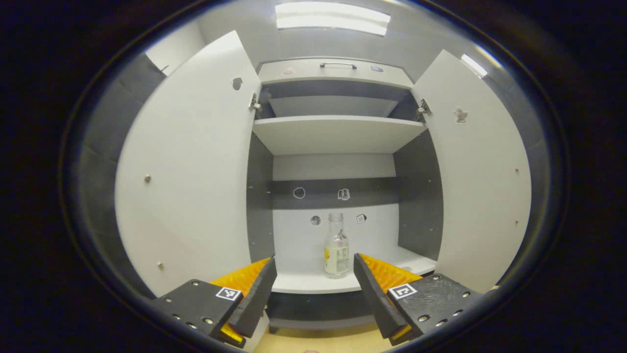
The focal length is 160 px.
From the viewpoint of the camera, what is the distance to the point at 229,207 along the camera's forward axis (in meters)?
0.253

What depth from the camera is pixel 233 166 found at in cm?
27.4

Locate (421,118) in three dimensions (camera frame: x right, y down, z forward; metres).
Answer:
(0.339, -0.215, 0.375)

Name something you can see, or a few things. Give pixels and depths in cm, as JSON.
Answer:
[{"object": "cabinet", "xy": [338, 135], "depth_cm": 46.1}, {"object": "bottle", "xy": [336, 245], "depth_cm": 35.2}]

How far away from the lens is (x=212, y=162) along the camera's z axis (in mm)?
206

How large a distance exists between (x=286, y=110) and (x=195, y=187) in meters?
0.511

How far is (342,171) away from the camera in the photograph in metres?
0.613

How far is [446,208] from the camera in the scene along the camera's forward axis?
29.3 centimetres

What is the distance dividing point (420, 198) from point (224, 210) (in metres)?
0.547

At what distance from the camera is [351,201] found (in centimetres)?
59.3

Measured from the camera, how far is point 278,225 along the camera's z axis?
0.570m

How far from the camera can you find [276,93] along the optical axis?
0.448 metres

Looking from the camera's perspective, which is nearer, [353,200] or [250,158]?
[250,158]

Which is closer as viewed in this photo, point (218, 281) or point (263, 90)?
point (218, 281)

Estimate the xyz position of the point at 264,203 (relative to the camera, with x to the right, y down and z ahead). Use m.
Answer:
(-0.161, 0.092, 0.495)

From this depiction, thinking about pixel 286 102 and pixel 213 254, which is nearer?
pixel 213 254

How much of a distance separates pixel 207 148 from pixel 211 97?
97 millimetres

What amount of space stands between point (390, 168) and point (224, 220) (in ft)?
2.083
